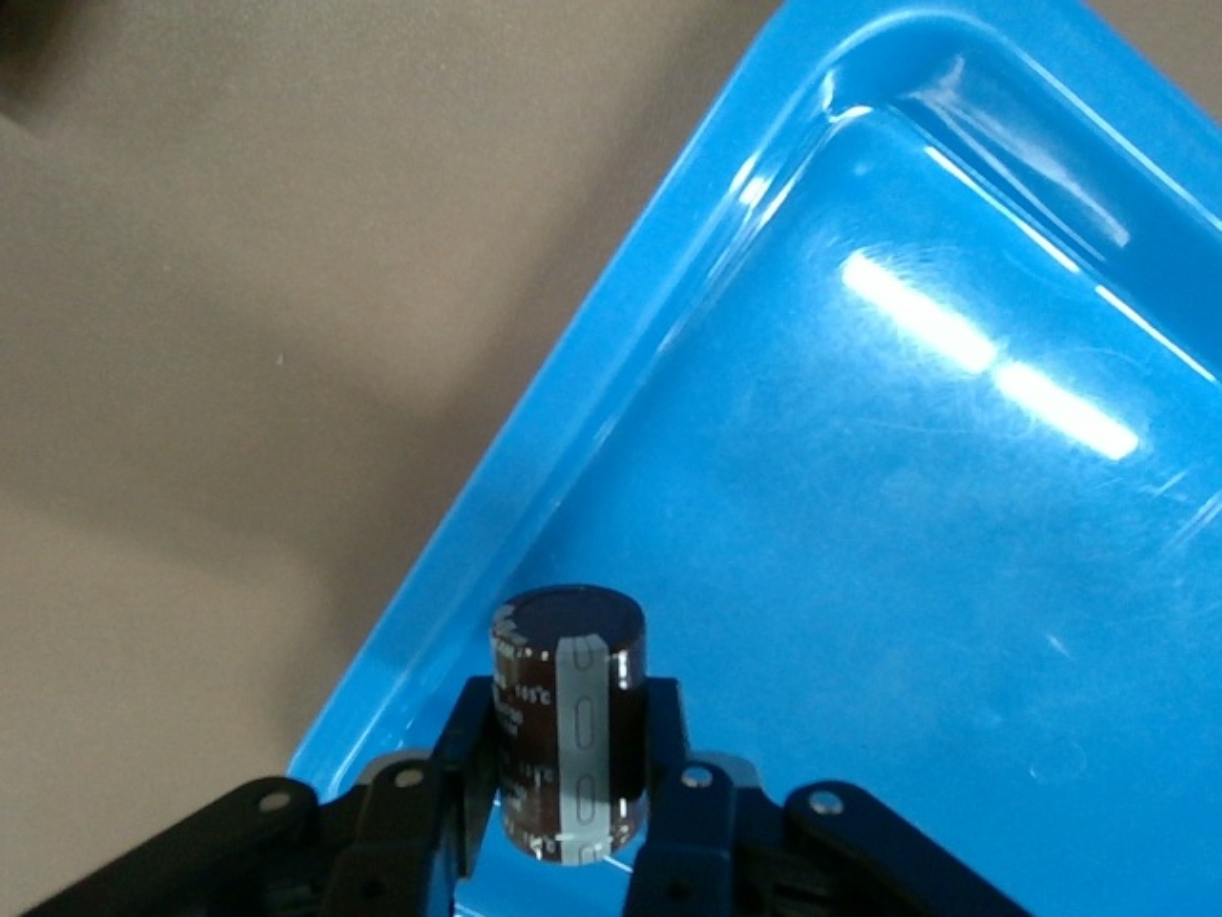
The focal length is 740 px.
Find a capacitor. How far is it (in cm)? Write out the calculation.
Location: (566, 640)
Edge pixels: (568, 587), (568, 864)
Apparent span = 864 - 587 = 277 px
Physical span ≈ 5.2 cm
Depth = focal length × physical span / apparent span = 740 × 5.2 / 277 = 13.9 cm
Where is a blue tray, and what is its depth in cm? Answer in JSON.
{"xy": [875, 411], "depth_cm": 18.3}
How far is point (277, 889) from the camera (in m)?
0.105
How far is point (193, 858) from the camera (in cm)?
9.6
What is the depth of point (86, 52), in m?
0.159
